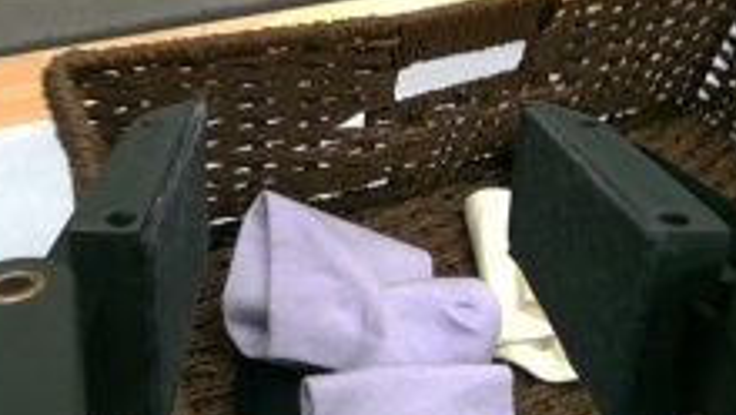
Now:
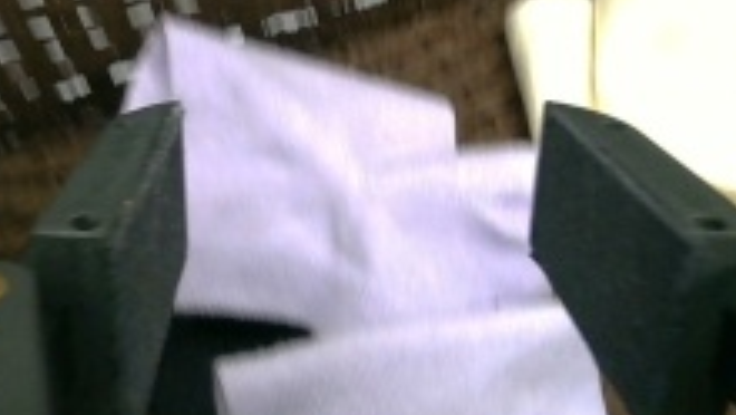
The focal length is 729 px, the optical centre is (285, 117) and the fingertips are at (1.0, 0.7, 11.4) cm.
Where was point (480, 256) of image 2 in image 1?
[446, 337]
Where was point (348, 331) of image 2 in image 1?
[374, 367]
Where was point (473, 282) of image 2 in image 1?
[442, 351]
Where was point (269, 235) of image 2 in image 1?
[325, 318]
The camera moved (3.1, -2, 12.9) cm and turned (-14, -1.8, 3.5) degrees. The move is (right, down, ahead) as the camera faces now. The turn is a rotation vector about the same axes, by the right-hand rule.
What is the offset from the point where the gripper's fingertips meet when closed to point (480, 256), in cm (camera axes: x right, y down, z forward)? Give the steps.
Match in image 1: (446, 337)
Lens distortion: small
With the camera's turn undone = (446, 337) rotated by (14, 1.8, -3.5) degrees = (471, 143)
Disparity in y = 143 - 256 = -113 px
Pixels from centre = 143 - 117 = 26 px
Depth = (focal length × move down - pixels from centre × move ahead) / disparity = (729 × (-2) - 26 × 12.9) / (-113) = (-1458 - 335.4) / (-113) = -1793.4 / (-113) = 15.9 cm
Right of the camera = (x - centre x) × depth / focal length = (480 - 285) × 15.9 / 729 = 4.3 cm
Down from the camera = (y - centre y) × depth / focal length = (256 - 117) × 15.9 / 729 = 3.0 cm
Offset = (right, down, depth) - fingertips = (4.3, 3.0, 15.9) - (1.0, 0.7, 11.4) = (3.3, 2.3, 4.5) cm
Would the fingertips close on that exact spot? no
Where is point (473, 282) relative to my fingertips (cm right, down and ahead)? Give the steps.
Match in image 1: (442, 351)
Lens distortion: small
With the camera's turn undone = (442, 351) rotated by (14, 1.8, -3.5) degrees = (467, 156)
Disparity in y = 156 - 282 = -126 px
Pixels from centre = 156 - 117 = 39 px
Depth = (focal length × move down - pixels from centre × move ahead) / disparity = (729 × (-2) - 39 × 12.9) / (-126) = (-1458 - 503.1) / (-126) = -1961.1 / (-126) = 15.6 cm
Right of the camera = (x - centre x) × depth / focal length = (473 - 285) × 15.6 / 729 = 4.0 cm
Down from the camera = (y - centre y) × depth / focal length = (282 - 117) × 15.6 / 729 = 3.5 cm
Offset = (right, down, depth) - fingertips = (4.0, 3.5, 15.6) - (1.0, 0.7, 11.4) = (3.0, 2.8, 4.2) cm
Would the fingertips close on that exact spot? no
